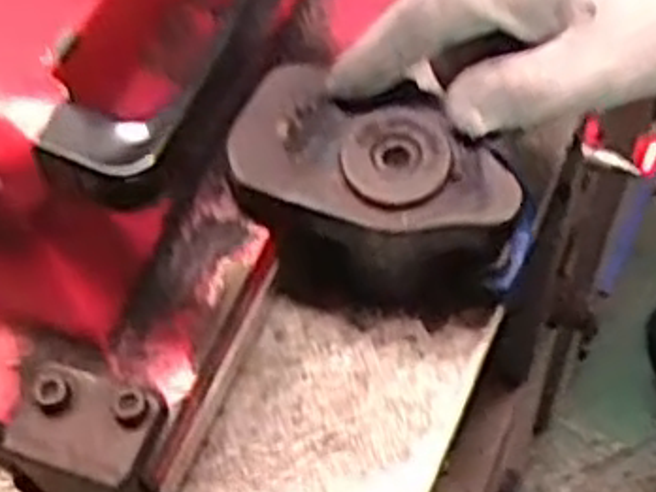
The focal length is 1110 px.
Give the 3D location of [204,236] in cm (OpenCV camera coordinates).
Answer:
(-4.9, -0.4, 44.3)

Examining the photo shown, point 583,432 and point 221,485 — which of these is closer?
point 221,485

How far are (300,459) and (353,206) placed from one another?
0.347ft

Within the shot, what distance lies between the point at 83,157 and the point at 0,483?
16.3 centimetres

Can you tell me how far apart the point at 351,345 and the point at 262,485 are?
0.226ft

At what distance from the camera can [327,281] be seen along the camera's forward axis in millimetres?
456

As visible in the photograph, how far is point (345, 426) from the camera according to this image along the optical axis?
0.449 m

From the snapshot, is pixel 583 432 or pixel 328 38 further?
pixel 583 432

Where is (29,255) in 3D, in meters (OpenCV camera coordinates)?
(-0.106, 0.003, 0.401)

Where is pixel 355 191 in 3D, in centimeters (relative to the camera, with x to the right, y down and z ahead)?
(1.0, -2.1, 41.9)

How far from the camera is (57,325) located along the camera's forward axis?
0.419 meters

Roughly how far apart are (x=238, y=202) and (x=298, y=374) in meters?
0.077

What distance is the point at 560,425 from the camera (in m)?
1.347

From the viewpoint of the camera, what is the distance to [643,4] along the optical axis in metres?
0.405

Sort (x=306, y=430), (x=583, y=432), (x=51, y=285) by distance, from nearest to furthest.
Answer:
1. (x=51, y=285)
2. (x=306, y=430)
3. (x=583, y=432)

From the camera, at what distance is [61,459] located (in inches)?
15.39

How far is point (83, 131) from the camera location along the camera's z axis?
1.190 ft

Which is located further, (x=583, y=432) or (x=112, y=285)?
(x=583, y=432)

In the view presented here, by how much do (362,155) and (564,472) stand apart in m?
0.988

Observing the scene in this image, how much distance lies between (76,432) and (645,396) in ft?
3.548

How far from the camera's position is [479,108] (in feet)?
1.355

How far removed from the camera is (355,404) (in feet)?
1.486

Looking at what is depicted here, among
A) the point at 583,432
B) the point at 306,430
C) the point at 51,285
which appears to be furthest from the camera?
the point at 583,432
